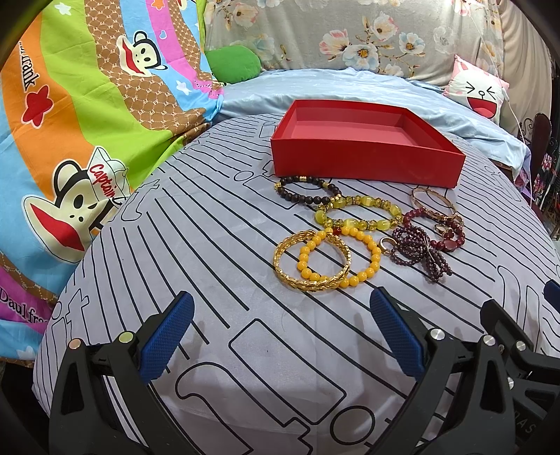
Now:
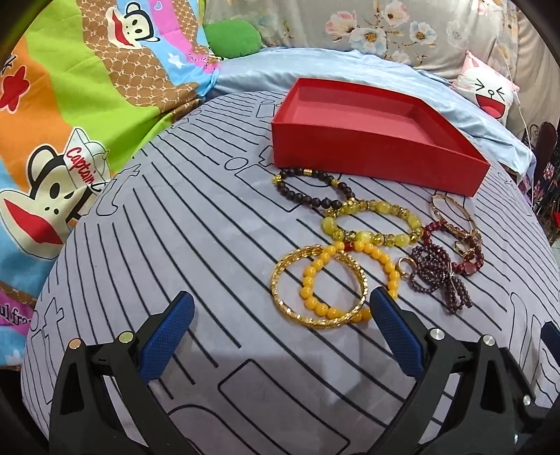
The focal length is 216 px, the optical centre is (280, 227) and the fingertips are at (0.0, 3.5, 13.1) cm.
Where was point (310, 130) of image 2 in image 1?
[305, 143]
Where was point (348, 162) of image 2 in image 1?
[338, 168]
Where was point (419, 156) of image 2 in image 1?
[402, 157]
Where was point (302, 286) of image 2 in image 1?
[299, 261]
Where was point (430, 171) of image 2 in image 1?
[412, 169]
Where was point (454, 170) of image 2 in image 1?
[433, 165]
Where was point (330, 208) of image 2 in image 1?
[320, 203]
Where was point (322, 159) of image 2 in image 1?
[316, 166]
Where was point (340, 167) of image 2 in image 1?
[331, 172]
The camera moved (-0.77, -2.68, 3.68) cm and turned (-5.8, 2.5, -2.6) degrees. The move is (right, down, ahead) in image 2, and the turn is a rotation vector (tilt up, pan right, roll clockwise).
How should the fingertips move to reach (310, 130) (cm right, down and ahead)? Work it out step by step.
In image 1: (305, 143)
Lens distortion: too large to triangulate
Estimated depth: about 17.1 cm
Right of the camera: about 2.6 cm
Down from the camera: about -8.3 cm
Offset = (right, down, depth) - fingertips = (2.6, -8.3, 17.1) - (0.0, 3.5, 13.1) = (2.6, -11.8, 4.0) cm
Is that point where the fingertips would close? no
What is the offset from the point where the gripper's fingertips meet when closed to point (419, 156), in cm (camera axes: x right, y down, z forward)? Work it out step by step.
In image 1: (402, 157)
Lens distortion: too large to triangulate
Estimated depth: about 16.5 cm
Right of the camera: about 13.2 cm
Down from the camera: about -6.7 cm
Offset = (right, down, depth) - fingertips = (13.2, -6.7, 16.5) - (0.0, 3.5, 13.1) = (13.2, -10.2, 3.4) cm
Is that point where the fingertips would close? no
